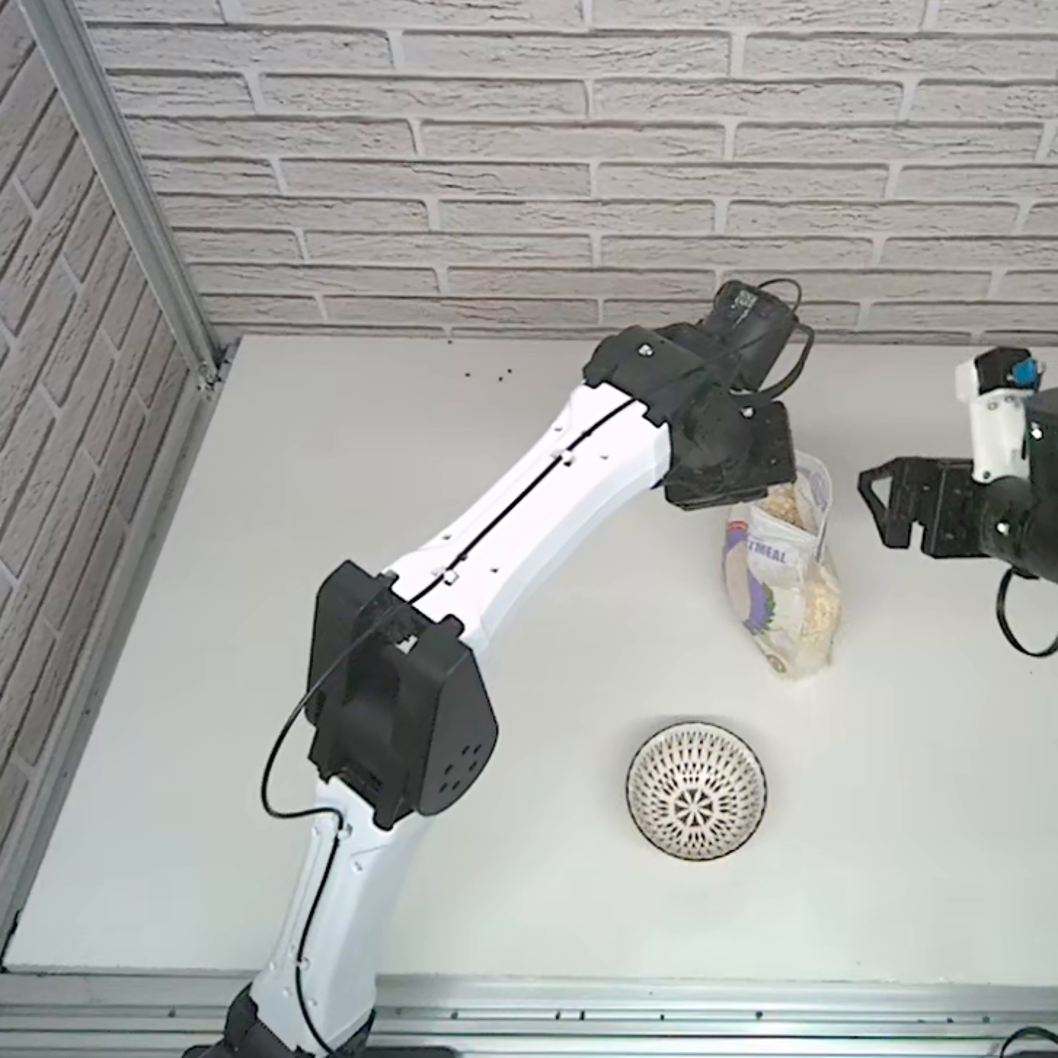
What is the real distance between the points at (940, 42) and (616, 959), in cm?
83.7
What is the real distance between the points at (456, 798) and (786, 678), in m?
0.44
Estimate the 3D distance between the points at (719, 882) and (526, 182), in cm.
69.2
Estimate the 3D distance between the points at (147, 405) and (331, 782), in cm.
71.1
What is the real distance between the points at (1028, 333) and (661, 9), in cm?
58.5
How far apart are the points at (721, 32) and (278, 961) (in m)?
0.81
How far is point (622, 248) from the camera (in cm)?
114.2
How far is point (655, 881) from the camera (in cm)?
83.8
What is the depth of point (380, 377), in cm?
122.1
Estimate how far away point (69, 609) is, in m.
0.99
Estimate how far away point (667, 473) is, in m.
0.64
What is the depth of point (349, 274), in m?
1.17
